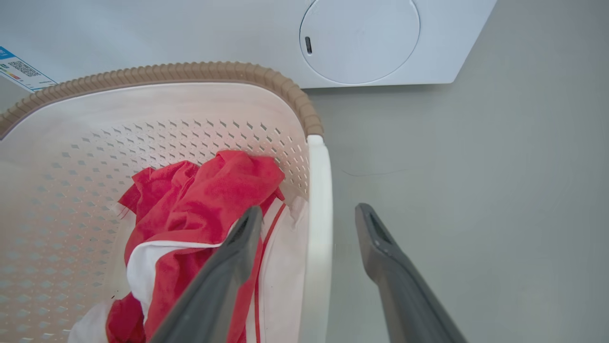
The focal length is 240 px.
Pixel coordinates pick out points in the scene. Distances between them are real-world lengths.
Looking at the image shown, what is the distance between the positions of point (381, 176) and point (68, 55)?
1.239ft

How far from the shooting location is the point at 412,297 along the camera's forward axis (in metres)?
0.06

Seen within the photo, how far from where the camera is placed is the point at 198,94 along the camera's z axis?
0.563 ft

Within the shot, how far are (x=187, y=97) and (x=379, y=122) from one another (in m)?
0.20

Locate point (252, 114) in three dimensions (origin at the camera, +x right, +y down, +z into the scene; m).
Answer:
(-0.038, -0.043, 0.174)

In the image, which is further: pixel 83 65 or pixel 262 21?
pixel 83 65

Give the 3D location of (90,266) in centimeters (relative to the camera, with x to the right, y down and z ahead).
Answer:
(-23.0, 10.2, 24.4)

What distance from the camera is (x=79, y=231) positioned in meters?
0.24

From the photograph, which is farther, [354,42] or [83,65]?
[83,65]

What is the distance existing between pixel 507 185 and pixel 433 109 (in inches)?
4.30

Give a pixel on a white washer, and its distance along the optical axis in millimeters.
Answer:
[437, 53], 204 millimeters

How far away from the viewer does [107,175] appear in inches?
9.57

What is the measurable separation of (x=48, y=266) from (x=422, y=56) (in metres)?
0.40

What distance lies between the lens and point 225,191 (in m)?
0.18

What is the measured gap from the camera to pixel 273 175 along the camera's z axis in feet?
0.65

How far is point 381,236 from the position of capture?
0.285ft

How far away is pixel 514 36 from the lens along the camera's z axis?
0.28m
